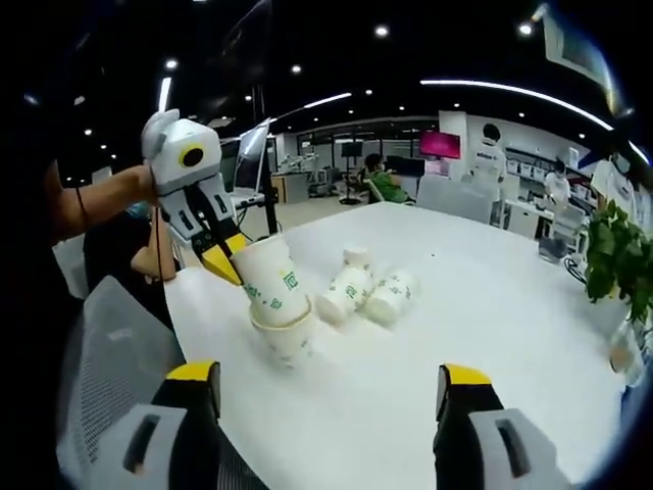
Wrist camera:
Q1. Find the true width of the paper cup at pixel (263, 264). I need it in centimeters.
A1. About 5.4 cm across.

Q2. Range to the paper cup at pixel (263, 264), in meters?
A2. 0.200 m, roughly.

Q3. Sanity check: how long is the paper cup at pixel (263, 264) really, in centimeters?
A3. I'd guess 8.6 cm.

